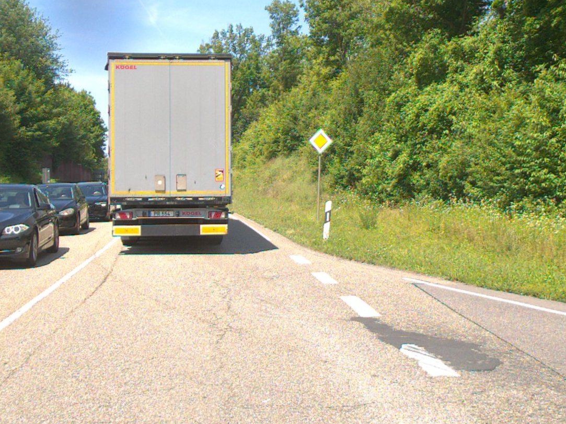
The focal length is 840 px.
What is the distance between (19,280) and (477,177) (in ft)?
49.8

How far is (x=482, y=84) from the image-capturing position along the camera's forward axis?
27820 mm

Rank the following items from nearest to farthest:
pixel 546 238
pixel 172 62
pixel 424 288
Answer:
pixel 424 288 → pixel 172 62 → pixel 546 238

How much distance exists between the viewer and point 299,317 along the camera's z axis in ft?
32.8

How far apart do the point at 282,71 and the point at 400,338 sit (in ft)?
224

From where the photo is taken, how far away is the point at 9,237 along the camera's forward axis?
14.6 m

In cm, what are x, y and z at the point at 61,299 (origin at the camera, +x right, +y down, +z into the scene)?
(-292, 111, 1106)

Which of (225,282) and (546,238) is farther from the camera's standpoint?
(546,238)

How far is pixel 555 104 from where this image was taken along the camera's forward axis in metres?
22.9

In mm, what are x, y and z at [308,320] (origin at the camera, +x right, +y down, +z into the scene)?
(290, 1192, 9803)

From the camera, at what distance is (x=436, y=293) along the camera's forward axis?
12.2 metres

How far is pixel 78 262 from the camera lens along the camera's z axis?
16.0m

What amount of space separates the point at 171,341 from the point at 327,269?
711 centimetres

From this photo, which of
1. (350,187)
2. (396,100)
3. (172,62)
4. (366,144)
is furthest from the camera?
(350,187)

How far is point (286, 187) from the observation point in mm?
44833

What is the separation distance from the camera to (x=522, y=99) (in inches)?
968

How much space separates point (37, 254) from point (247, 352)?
872 cm

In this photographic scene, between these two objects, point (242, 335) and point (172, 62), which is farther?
point (172, 62)

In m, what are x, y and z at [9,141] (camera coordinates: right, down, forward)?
(-22.49, -5.55, 68.33)

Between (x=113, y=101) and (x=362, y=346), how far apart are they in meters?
9.92

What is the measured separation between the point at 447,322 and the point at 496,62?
58.0ft

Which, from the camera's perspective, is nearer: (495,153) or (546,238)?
(546,238)

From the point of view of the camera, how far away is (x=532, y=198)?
73.3ft
